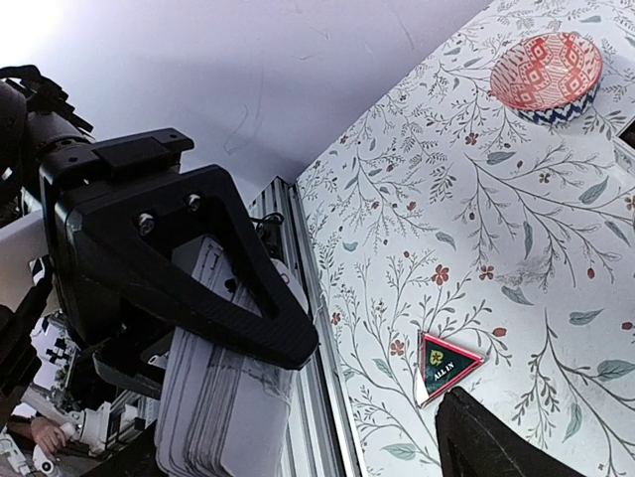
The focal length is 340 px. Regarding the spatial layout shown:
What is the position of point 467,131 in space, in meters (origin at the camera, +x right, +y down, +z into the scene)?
(0.171, -0.121, 0.352)

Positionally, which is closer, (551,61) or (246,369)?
(246,369)

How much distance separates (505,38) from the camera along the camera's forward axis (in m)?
0.372

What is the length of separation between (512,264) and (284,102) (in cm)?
47.9

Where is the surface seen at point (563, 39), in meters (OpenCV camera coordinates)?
(0.243, -0.196, 0.236)

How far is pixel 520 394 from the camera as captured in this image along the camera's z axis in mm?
192

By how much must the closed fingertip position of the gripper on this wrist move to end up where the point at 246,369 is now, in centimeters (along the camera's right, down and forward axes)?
(-2.2, -1.6, -0.5)

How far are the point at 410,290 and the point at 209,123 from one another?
0.475 meters

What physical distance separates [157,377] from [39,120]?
152 millimetres

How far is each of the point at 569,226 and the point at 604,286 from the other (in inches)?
2.37

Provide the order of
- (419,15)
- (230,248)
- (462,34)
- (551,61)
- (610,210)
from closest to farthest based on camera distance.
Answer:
(230,248), (610,210), (551,61), (462,34), (419,15)

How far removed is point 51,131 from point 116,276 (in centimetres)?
11.8

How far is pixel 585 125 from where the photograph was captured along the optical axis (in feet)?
0.781

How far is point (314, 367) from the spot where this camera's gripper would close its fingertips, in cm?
27.6

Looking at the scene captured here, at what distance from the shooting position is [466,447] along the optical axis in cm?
6.1

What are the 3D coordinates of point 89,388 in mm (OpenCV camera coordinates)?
(-2252, 1482, 2567)

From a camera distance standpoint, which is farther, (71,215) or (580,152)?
(580,152)

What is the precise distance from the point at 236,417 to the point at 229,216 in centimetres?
6.7

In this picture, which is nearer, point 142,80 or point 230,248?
point 230,248

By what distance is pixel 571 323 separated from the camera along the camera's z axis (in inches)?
7.42

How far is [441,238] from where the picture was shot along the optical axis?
31.5cm

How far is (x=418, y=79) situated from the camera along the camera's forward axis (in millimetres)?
479

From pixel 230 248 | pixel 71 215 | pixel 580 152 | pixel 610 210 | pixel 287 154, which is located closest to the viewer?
pixel 71 215

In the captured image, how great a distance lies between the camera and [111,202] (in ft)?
0.283

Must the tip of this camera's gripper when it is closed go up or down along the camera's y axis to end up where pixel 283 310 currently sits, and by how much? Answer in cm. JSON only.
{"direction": "up", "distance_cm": 3.0}

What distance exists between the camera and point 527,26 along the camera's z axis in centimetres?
34.8

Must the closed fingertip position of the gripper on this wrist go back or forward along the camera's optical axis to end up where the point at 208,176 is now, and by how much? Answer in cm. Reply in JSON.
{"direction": "forward", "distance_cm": 2.5}
